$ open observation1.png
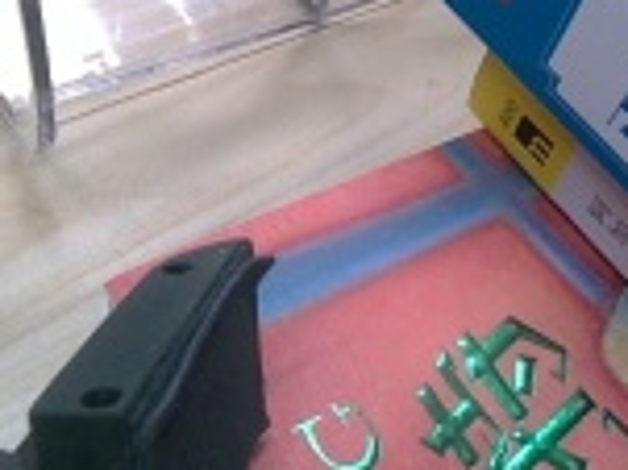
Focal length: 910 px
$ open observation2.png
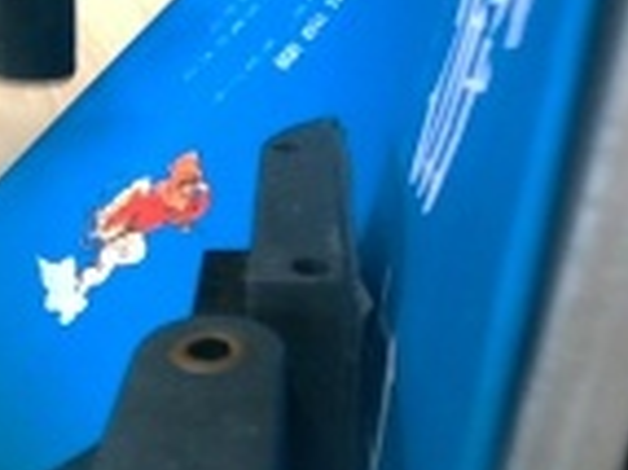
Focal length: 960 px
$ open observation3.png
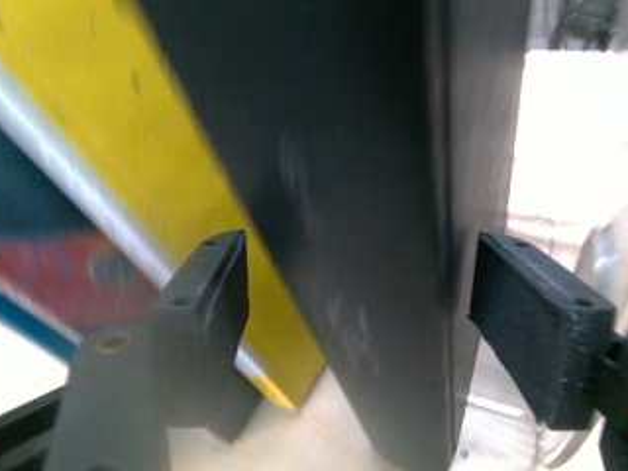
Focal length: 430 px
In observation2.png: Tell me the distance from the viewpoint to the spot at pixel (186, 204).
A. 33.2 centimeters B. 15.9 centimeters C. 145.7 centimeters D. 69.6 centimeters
B.
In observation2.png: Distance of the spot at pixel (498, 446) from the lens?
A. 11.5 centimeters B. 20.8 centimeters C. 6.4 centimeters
C.
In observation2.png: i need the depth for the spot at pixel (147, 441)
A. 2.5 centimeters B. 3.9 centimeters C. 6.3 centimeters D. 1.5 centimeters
C.
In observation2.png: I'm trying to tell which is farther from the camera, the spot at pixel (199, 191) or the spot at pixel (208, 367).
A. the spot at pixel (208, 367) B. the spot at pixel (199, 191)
B.
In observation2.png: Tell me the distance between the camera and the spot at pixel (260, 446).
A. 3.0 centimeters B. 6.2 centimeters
B.
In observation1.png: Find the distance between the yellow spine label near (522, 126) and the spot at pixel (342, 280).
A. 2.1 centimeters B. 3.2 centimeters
B.
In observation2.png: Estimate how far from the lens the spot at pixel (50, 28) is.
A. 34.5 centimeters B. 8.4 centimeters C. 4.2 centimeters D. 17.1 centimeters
D.
